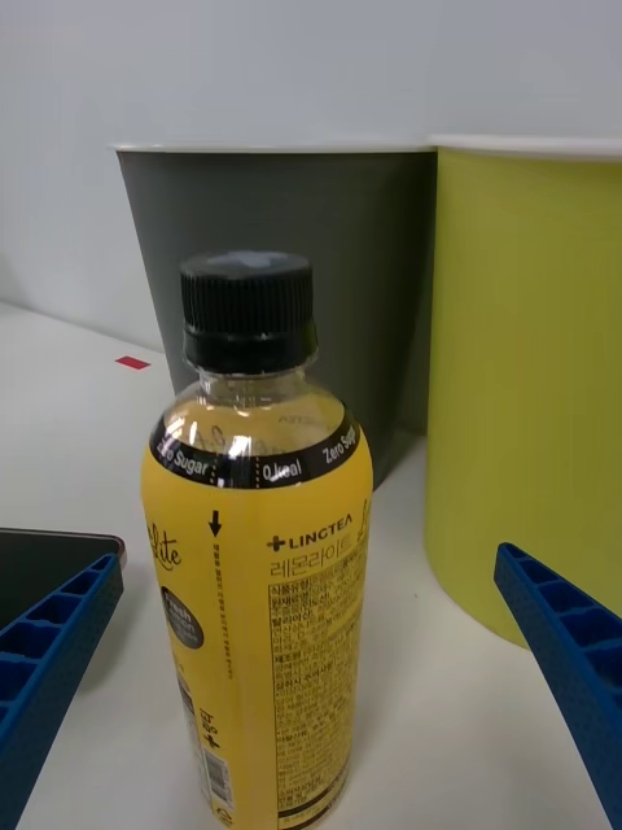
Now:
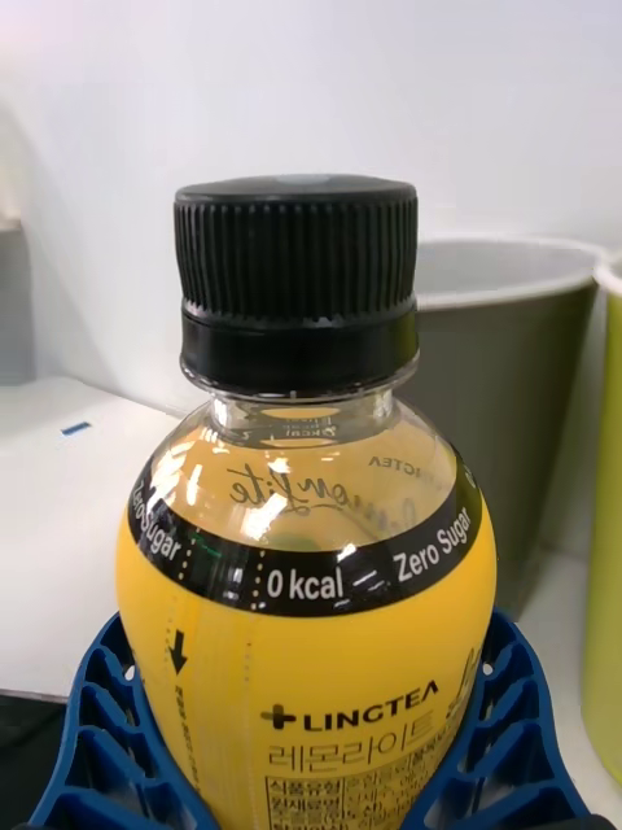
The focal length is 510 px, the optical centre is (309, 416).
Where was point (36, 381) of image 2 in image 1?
out of view
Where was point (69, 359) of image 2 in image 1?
out of view
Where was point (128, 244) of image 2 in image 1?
[36, 143]
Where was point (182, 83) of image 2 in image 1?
out of view
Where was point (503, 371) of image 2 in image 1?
[355, 223]
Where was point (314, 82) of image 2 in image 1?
out of view
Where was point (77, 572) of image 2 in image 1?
out of view
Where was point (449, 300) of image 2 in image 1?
[304, 147]
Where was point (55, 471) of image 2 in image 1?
out of view
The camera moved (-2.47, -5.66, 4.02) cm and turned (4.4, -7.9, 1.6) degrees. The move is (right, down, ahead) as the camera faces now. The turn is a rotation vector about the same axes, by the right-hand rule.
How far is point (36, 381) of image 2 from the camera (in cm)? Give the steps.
Same point in image 1: out of view, so can't triangulate
Estimated depth ≈ 89.0 cm
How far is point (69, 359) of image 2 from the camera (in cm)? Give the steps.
Same point in image 1: out of view, so can't triangulate
Estimated depth ≈ 86.4 cm
